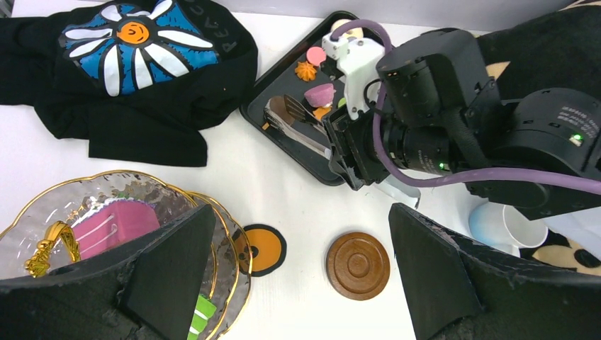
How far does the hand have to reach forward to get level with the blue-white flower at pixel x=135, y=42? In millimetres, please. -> Approximately 353 mm.
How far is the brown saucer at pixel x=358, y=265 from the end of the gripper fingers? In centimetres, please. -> 39.3 cm from the fingertips.
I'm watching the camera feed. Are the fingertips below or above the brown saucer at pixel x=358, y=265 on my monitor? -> The fingertips appear above the brown saucer at pixel x=358, y=265 in the picture.
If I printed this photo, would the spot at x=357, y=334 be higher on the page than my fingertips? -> No.
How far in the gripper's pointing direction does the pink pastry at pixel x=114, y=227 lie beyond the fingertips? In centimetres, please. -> Roughly 2.5 cm ahead of the tips.
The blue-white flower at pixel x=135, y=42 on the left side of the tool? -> Yes
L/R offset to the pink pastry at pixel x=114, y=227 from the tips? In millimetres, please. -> Something like 131 mm to the left.
